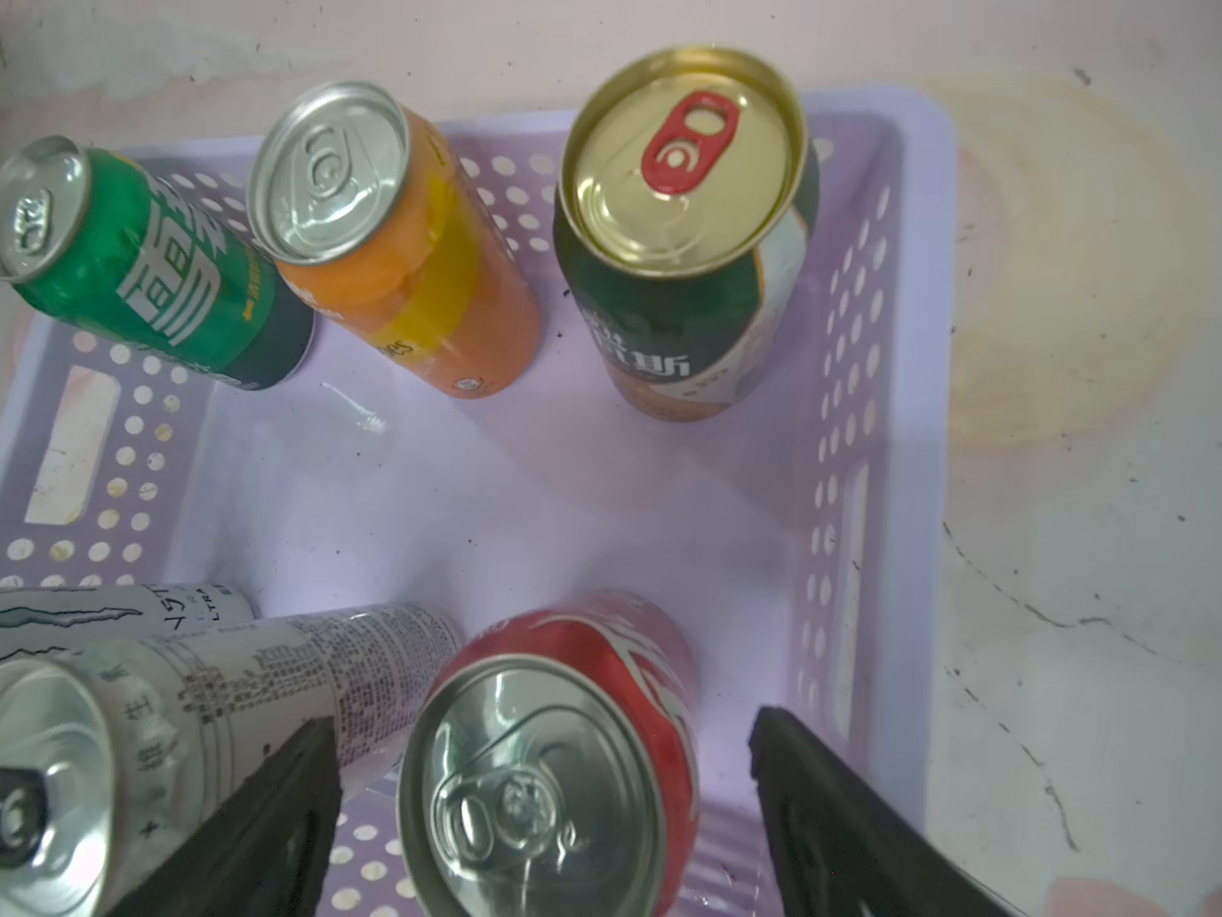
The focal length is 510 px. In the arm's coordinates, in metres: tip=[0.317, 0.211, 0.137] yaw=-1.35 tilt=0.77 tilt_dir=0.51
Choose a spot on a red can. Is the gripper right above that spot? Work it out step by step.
Red can: at (554, 763)
Going straight down, the gripper lands at: (549, 738)
Error right in the picture ≈ 0.001 m
Error up in the picture ≈ -0.004 m
Picture right, in the arm's axes = (cos(yaw), sin(yaw)) = (cos(-1.35), sin(-1.35)) = (0.219, -0.976)
Picture up, in the arm's axes = (-sin(yaw), cos(yaw)) = (0.976, 0.219)
Move = error right × picture right + error up × picture up = 0.001 × (0.219, -0.976) + (-0.004) × (0.976, 0.219) = (-0.004, -0.002) m
Target = tip + move = (0.317, 0.211) + (-0.004, -0.002) = (0.313, 0.209) m
Distance to move = √((-0.004)² + (-0.002)²) = 0.004 m
Lined up (within 0.02 m)? 0.004 < 0.02, so yes
